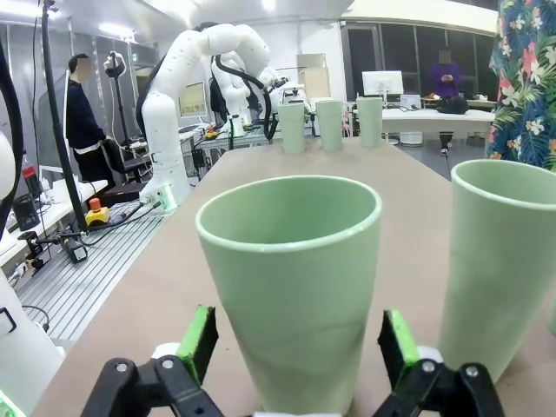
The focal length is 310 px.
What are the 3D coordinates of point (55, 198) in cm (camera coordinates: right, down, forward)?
(-88.1, -8.1, 100.0)

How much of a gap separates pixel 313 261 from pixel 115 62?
2905mm

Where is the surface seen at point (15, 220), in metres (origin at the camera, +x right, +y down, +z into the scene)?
(-0.947, 0.004, 0.829)

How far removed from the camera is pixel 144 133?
93.9cm

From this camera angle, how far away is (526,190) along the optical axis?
17.1cm

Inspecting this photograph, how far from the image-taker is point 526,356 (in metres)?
0.198

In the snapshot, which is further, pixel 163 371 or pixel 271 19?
pixel 271 19

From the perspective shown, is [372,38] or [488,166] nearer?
[488,166]

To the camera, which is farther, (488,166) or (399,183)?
(399,183)

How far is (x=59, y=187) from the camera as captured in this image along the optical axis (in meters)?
0.991

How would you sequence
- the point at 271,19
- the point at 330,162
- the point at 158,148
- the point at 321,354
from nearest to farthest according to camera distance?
1. the point at 321,354
2. the point at 330,162
3. the point at 158,148
4. the point at 271,19

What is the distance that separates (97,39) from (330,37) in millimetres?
4080

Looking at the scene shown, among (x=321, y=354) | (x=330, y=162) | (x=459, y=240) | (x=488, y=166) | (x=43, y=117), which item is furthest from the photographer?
(x=43, y=117)

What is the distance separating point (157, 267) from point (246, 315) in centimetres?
34.7

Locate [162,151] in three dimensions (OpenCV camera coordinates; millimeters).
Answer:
(-383, -222, 959)

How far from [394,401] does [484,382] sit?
0.097 ft

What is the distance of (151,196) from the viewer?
1014 mm

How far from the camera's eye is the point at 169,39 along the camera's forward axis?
4871 millimetres

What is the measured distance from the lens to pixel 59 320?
0.528 metres

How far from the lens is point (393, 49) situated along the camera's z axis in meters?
4.976

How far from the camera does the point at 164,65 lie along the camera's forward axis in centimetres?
90.0

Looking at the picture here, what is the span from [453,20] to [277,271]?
6.827 metres

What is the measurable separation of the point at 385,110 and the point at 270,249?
2.201m
